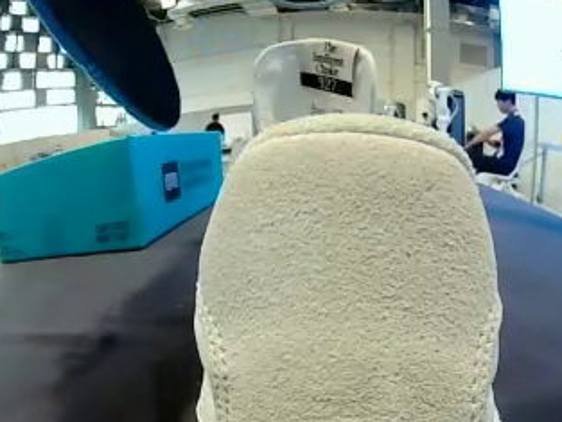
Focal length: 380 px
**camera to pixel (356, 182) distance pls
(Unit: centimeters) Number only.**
6.8

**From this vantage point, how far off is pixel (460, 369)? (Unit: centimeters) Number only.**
5.8

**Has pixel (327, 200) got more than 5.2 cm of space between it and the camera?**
yes

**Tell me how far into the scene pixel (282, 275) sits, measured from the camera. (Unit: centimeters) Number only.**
6.8

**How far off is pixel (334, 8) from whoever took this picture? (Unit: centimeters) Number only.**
629.7

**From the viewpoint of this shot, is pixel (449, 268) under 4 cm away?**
no

